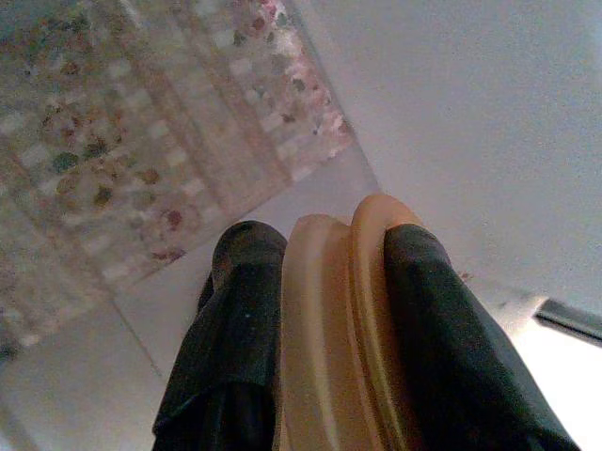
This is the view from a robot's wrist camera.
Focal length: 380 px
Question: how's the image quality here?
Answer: dim, grainy and a bit blurry

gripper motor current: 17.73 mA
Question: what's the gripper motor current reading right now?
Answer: 17.73 mA

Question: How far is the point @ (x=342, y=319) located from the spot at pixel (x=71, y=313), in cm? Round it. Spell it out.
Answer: sixty-six centimetres

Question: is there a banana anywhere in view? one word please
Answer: no

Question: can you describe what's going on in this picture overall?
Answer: two dark gripper fingers with tan inner pads reach up from the bottom of the frame, with the pads close together. behind them is a pale surface with a floral, checked piece of material at the upper left. a big plain grey-white surface fills the upper right, and there's a bright patch at the lower right.

